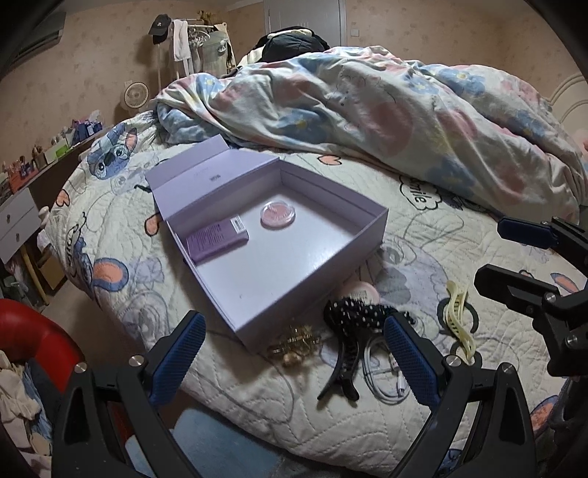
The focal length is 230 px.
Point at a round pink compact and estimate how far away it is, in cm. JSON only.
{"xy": [278, 215], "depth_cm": 34.2}
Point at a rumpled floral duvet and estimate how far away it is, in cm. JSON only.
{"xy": [386, 121], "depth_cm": 39.6}
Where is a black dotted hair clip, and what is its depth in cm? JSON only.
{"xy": [352, 324], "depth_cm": 20.2}
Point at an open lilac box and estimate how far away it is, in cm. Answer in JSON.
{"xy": [367, 229], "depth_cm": 24.0}
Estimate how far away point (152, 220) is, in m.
0.37
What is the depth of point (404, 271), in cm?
27.7
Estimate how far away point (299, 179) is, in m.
0.37
